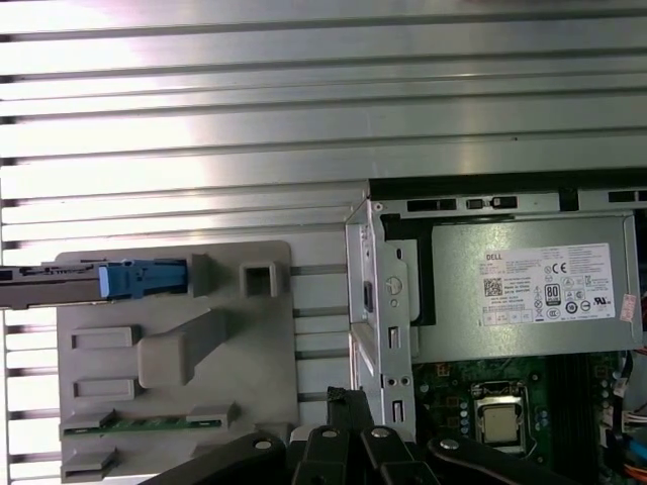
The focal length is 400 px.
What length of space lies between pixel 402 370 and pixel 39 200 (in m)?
0.37

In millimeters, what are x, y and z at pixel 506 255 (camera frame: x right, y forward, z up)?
(103, 224, -4)

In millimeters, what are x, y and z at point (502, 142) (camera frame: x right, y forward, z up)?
(175, 388, 102)

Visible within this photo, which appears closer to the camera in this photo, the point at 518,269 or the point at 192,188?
the point at 518,269

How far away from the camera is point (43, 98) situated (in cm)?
37.9

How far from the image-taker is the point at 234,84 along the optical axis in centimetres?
38.3

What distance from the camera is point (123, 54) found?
38.1cm

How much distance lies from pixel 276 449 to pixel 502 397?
0.32 m

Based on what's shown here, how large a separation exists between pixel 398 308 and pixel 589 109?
335mm

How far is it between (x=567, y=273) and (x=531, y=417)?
0.20 meters

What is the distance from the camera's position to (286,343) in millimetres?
371

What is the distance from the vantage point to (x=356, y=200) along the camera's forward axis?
1.256 ft

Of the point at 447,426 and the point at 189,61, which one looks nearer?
the point at 447,426

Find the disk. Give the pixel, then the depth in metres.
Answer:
(61,283), 0.220 metres

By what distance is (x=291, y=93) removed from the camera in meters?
0.38

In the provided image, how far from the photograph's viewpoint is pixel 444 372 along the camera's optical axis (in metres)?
0.35

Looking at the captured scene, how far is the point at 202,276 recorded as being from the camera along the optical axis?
1.174 ft
